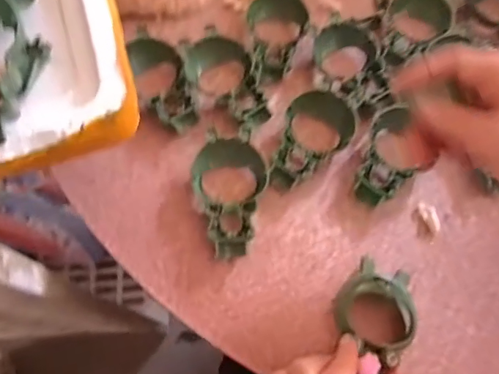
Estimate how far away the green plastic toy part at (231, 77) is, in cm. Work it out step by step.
Opposite edges: (207, 28), (252, 133)
Actual size ≈ 9.9 cm
Size in the image = √((252 − 207)² + (133 − 28)²) = 114 px
Focal length ≈ 450 px
Depth = focal length × actual size / size in the image = 450 × 9.9 / 114 = 39.1 cm
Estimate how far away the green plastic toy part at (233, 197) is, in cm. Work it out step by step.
Opposite edges: (228, 138), (228, 260)
Actual size ≈ 9.8 cm
Size in the image = 260 − 138 = 122 px
Depth = focal length × actual size / size in the image = 450 × 9.8 / 122 = 36.1 cm
